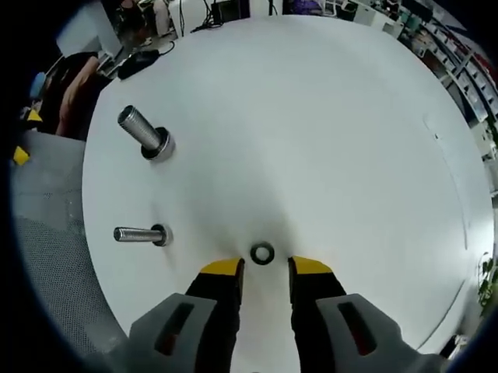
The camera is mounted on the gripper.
distance camera the thick stud at (146, 132)
Measure in cm. Return JSON. -> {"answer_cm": 11.2}
In the real world, how wide is the washer in cm? Return JSON. -> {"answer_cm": 2.1}
Depth estimate for the thin stud at (140, 234), please. Measure in cm. Return JSON. -> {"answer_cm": 8.8}
